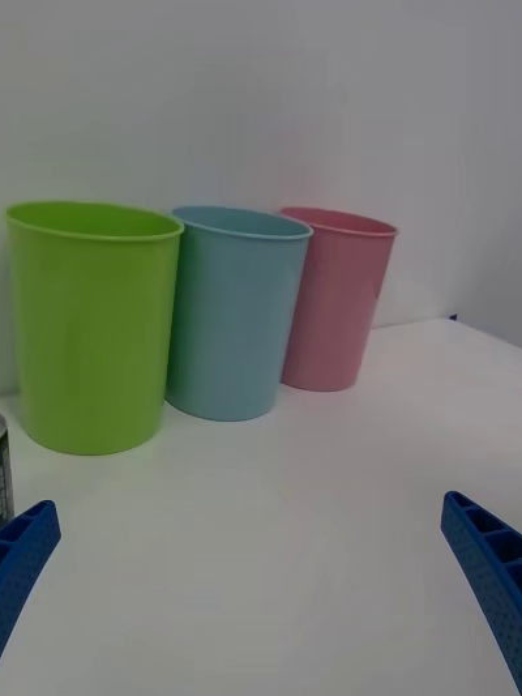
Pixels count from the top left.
The distance from the camera to the surface at 227,175 is 660 millimetres.
The distance from the camera to the surface at 133,666 is 305 millimetres.
The distance from the camera to the surface at 364,478 is 528 millimetres.
The distance from the camera to the surface at 449,657 is 344 millimetres.
